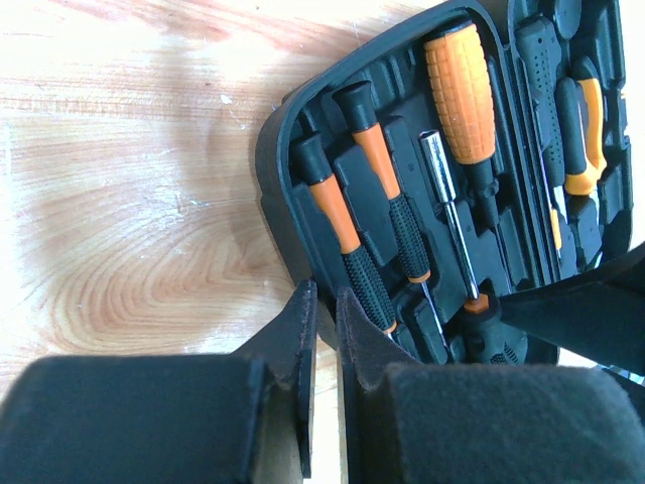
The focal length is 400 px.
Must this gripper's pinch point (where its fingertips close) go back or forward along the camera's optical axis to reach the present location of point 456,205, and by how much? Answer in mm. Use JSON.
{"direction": "forward", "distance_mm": 45}

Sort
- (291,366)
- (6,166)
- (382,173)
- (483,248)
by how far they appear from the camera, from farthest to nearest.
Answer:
1. (483,248)
2. (382,173)
3. (6,166)
4. (291,366)

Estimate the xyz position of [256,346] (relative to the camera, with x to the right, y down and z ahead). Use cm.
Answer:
(-1.6, 2.2, 8.7)

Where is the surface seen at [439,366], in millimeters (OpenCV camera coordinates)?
(10, 10, 34)

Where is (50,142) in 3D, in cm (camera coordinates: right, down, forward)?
(-8.0, -3.0, 11.2)

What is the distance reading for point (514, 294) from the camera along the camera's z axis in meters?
0.22

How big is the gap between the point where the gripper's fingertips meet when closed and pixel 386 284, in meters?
0.04

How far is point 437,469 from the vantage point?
0.03 meters

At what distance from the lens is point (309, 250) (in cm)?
13.8

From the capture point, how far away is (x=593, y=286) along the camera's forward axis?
0.564 feet

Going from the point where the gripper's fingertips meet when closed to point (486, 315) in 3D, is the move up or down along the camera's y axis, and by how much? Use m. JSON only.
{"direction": "down", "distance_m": 0.020}

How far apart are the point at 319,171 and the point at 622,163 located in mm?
236

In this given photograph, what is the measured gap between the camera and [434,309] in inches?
7.83

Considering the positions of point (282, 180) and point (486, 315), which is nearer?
point (282, 180)

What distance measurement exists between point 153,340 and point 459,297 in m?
0.15

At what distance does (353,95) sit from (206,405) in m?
0.13

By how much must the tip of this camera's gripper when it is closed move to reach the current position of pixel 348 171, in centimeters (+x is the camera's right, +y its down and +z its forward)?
(0.8, -4.6, 0.1)

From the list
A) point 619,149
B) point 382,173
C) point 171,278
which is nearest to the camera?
point 171,278

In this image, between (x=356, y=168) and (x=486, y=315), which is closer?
(x=356, y=168)

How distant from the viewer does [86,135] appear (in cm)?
11.7

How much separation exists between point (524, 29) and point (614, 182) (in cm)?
12.7

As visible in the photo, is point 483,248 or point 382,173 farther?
point 483,248

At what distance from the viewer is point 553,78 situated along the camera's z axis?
22.2 centimetres

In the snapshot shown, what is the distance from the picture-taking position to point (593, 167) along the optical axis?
0.25 m

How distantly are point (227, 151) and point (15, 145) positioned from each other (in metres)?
0.06

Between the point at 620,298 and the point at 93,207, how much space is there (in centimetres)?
20.5

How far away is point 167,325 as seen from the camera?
0.458ft
